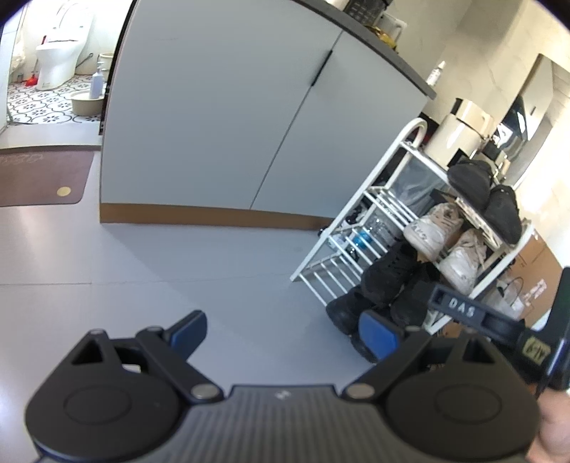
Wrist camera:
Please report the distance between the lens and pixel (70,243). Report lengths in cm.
58.4 cm
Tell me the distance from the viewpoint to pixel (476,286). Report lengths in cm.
53.1 cm
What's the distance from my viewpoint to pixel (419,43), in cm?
106.3 cm
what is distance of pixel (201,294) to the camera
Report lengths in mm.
703 mm
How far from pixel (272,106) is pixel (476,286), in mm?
717 mm
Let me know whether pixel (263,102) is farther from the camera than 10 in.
yes
